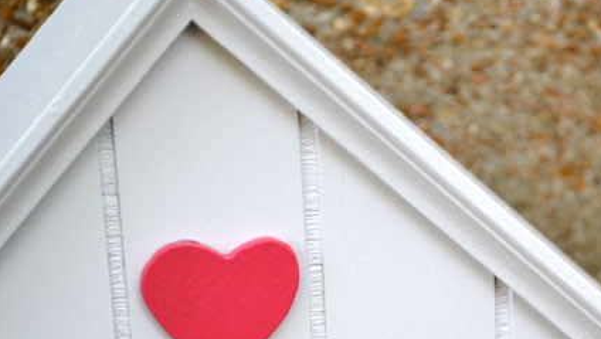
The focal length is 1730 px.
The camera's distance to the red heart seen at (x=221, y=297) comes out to 107 cm.
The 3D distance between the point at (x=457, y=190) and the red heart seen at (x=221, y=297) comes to 16 cm.
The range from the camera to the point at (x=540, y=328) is 112 cm.
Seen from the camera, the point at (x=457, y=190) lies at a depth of 106 cm.
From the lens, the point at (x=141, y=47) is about 102 cm away.
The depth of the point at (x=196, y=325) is 107 cm.
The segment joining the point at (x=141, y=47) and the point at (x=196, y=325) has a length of 18 cm.
